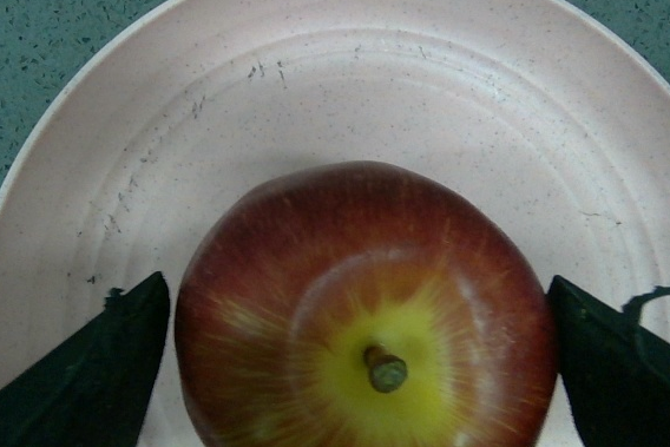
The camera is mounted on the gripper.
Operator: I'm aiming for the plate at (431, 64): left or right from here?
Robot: Right
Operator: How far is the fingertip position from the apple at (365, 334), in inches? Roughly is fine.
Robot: ~1 inch
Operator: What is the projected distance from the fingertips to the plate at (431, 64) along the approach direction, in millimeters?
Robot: ~89 millimeters
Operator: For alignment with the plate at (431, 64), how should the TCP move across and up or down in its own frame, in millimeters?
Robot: 33 millimeters right, 28 millimeters up
